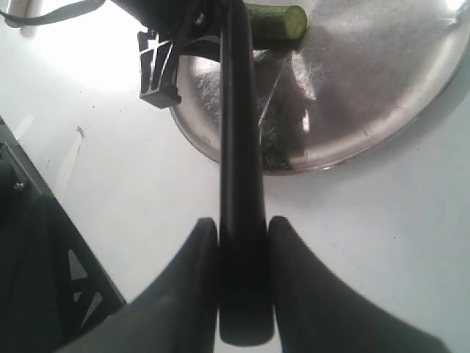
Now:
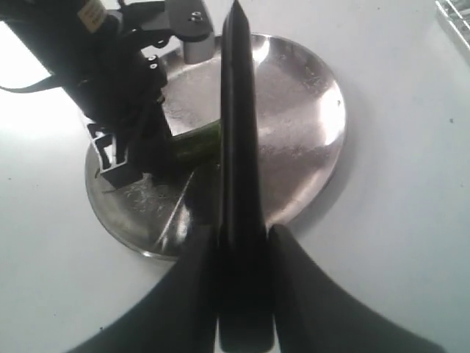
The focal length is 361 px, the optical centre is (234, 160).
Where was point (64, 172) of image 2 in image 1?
[139, 106]
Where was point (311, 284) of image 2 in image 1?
on the gripper
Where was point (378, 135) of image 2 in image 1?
out of view
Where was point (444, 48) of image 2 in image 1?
out of view
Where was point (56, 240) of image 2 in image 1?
[140, 173]
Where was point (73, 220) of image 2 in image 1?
[153, 153]
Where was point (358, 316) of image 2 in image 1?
on the gripper
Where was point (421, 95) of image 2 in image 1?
out of view
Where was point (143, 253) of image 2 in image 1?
hidden
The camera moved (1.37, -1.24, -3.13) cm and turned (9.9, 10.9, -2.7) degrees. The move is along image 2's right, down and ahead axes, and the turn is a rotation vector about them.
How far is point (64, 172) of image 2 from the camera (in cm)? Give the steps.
Same point in image 1: (139, 106)
Lens distortion: small
Corrected for the turn = (139, 106) rotated by (-9.9, -10.9, 2.7) degrees = (64, 161)
Disparity in y = 161 − 172 = -11 px
Pixels from centre = 161 − 160 = 1 px
Depth = (focal length × move down − pixels from centre × move ahead) ÷ disparity = (361 × (-1.24) − 1 × (-3.13)) ÷ (-11) = (-447.64 − (-3.13)) ÷ (-11) = -444.51 ÷ (-11) = 40.4 cm
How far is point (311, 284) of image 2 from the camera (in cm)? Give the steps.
Same point in image 1: it moves with the camera, so can't triangulate
Depth ≈ 7.8 cm
